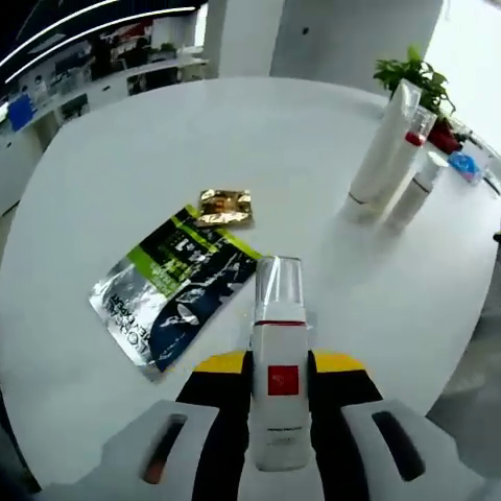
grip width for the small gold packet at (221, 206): 6.2 cm
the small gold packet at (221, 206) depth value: 25.4 cm
